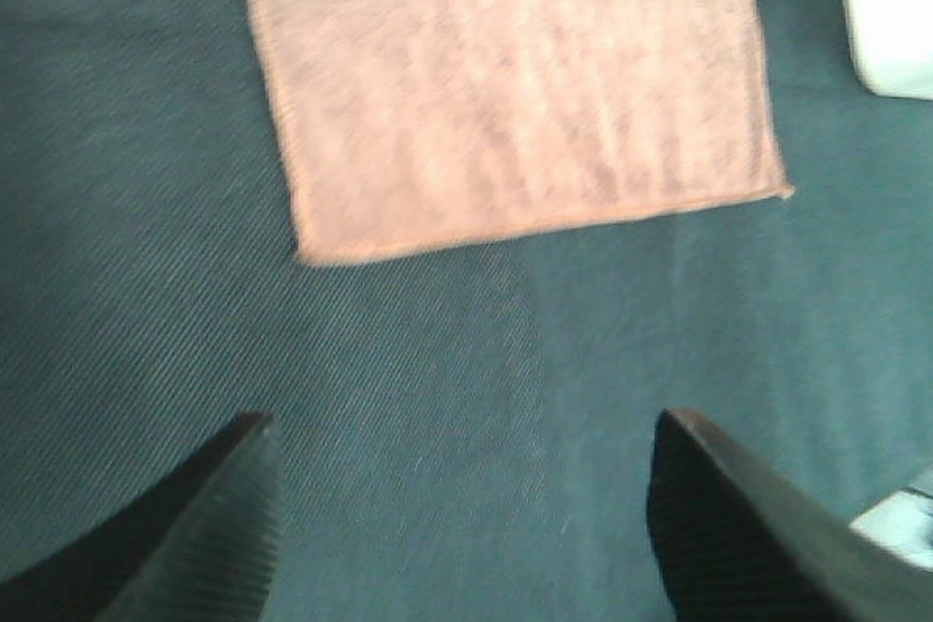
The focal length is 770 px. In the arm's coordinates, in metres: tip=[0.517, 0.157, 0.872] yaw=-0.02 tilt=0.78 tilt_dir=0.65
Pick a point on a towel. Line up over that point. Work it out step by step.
Towel: at (518, 78)
Where the gripper would land: (161, 398)
Offset right in the image ≈ 0.151 m
Offset up in the image ≈ 0.134 m
Image right, in the arm's axes = (cos(yaw), sin(yaw)) = (cos(-0.02), sin(-0.02)) = (1.000, -0.020)
Image up, in the arm's axes = (-sin(yaw), cos(yaw)) = (0.020, 1.000)
Move = offset right * image right + offset up * image up = 0.151 * (1.000, -0.020) + 0.134 * (0.020, 1.000) = (0.154, 0.131) m
Goal = tip + move = (0.517, 0.157) + (0.154, 0.131) = (0.671, 0.288) m
Length of the move = sqrt(0.154^2 + 0.131^2) = 0.202 m
Lined up already (within 0.02 m)? 0.202 >= 0.02, so no
